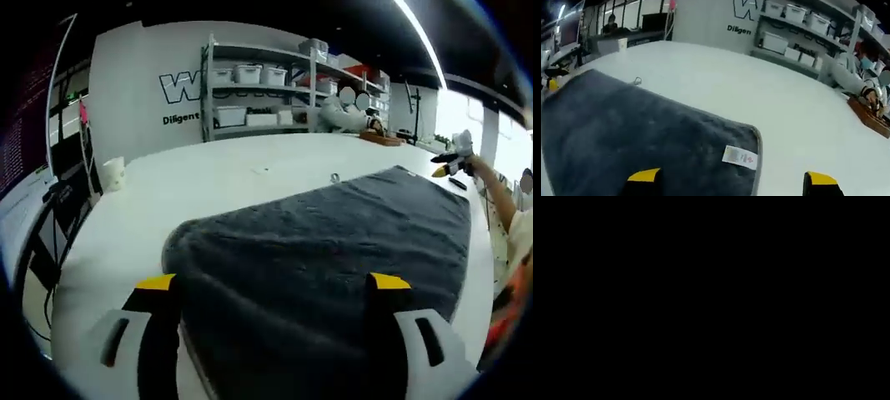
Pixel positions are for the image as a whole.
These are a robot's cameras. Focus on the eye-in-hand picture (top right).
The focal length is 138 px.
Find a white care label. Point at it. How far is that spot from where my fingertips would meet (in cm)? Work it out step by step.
Where the fingertips would meet: pixel (740, 166), depth ≈ 12.8 cm
White care label: pixel (740, 156), depth ≈ 19.6 cm
Forward = object depth − fingertip depth = 19.6 − 12.8 = 6.8 cm
Right of the fingertips ≈ 0.5 cm
Down from the fingertips ≈ 1.4 cm
Straight-line distance = √(forward² + right² + down²) = √(6.8² + 0.5² + 1.4²) = 7.0 cm
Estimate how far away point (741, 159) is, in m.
0.192
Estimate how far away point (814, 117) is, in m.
0.365
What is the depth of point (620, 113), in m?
0.211
